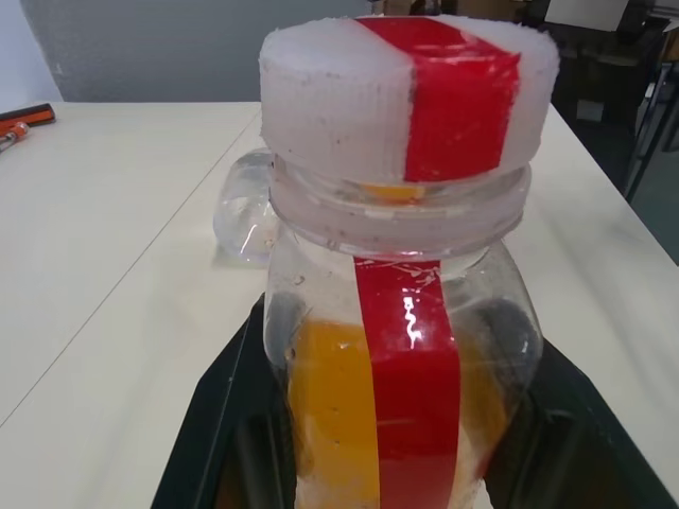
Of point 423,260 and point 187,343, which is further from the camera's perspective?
point 187,343

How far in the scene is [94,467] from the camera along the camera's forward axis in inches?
7.48

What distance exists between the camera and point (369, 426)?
6.0 centimetres

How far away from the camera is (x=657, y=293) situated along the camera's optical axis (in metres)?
0.265

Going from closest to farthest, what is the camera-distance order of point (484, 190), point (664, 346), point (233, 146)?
point (484, 190), point (664, 346), point (233, 146)

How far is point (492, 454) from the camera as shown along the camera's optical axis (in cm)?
6.7

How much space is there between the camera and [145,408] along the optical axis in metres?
0.212

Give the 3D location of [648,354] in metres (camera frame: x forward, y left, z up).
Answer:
(0.228, -0.168, -0.052)

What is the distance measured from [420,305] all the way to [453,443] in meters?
0.021

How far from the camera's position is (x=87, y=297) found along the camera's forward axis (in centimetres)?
28.5

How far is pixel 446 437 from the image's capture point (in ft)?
0.199

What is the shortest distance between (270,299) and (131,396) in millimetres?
189

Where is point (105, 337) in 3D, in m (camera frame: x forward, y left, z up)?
(0.253, 0.142, -0.048)

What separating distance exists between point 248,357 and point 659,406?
0.228 metres

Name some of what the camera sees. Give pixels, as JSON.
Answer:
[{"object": "wine glass", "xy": [241, 207]}]

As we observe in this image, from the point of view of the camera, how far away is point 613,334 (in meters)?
0.242

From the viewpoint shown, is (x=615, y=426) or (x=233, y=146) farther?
(x=233, y=146)
